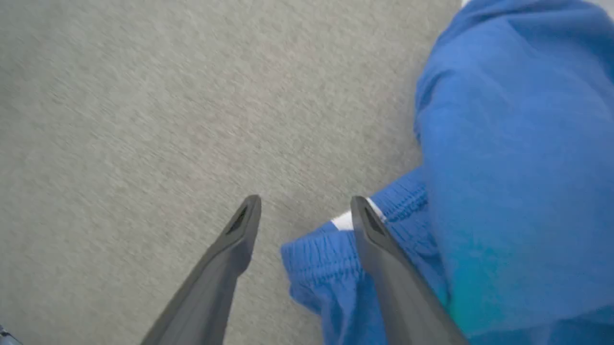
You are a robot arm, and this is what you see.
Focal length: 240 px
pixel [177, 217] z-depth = 12 cm.
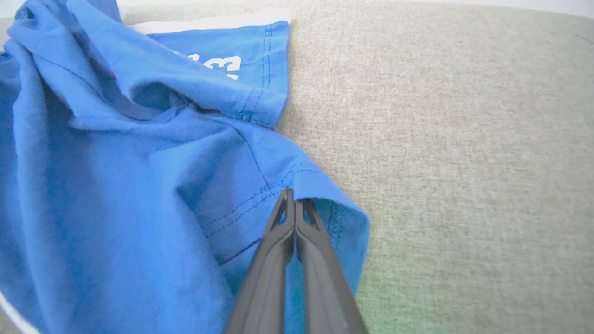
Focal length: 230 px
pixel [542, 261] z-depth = 10 cm.
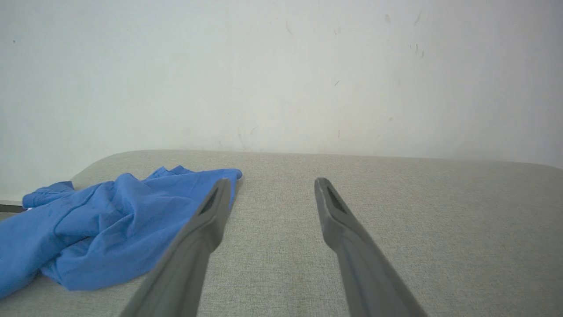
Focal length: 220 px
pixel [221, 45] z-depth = 48 cm.
